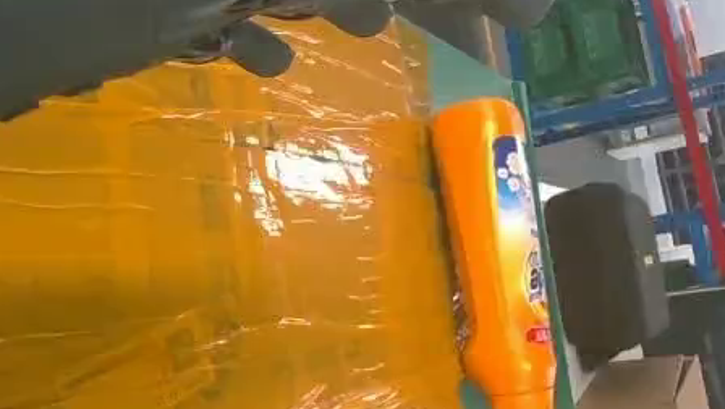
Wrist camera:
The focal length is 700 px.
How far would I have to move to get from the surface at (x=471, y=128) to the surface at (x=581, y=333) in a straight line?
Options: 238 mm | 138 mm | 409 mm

409 mm

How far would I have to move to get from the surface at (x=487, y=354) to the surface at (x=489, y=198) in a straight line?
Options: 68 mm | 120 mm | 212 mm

120 mm

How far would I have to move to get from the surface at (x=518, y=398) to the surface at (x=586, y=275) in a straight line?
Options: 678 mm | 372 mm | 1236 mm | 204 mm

372 mm

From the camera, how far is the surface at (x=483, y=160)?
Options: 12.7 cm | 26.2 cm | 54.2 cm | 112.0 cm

54.2 cm

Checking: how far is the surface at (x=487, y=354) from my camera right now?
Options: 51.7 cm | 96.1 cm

51.7 cm

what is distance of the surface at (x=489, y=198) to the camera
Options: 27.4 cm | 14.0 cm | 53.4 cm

53.4 cm

